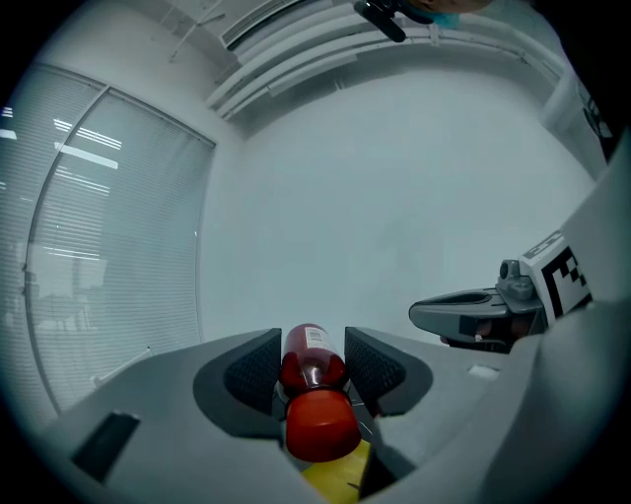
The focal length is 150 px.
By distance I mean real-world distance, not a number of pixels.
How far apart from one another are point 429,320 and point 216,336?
132.7 centimetres

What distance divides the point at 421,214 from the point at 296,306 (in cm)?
81.5

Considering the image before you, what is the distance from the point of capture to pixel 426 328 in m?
0.137

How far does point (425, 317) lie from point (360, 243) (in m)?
0.598

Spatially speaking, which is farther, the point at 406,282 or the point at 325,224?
the point at 325,224

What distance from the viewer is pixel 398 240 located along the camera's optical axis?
2.112 feet

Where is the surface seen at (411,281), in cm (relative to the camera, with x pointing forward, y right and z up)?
(59.8, 43.2, -13.0)

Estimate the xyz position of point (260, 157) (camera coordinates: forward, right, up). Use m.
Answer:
(1.176, -0.503, 0.876)

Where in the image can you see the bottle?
(312, 366)

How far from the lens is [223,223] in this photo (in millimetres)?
1157

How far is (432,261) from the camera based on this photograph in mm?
569

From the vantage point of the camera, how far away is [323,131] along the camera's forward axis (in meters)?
0.919

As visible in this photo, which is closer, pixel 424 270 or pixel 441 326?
pixel 441 326

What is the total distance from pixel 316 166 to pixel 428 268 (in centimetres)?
86.9

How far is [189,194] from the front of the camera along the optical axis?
89.6 cm

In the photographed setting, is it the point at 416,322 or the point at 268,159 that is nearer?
the point at 416,322

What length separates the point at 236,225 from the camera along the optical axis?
1.165 m

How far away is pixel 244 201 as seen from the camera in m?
1.169
